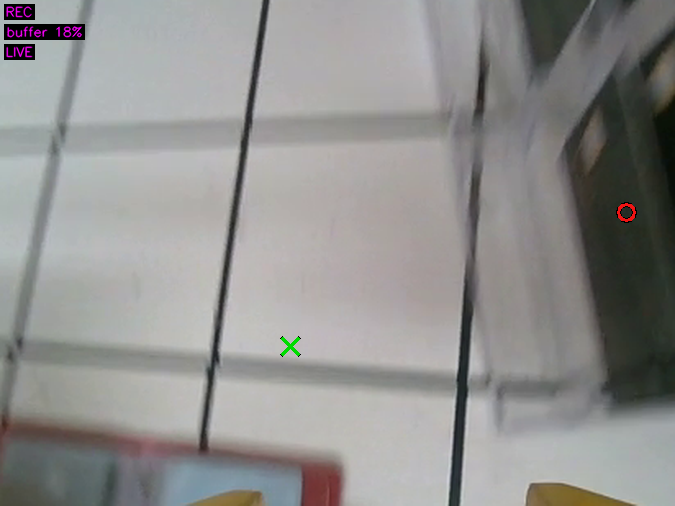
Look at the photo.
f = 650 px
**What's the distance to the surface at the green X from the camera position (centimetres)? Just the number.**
25

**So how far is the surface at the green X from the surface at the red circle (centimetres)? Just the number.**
13

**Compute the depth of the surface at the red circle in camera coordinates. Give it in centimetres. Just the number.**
18

